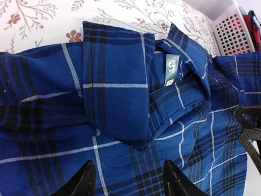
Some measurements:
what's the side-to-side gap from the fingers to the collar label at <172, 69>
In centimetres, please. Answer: right by 5
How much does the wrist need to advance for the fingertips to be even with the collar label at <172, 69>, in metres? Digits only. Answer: 0.09
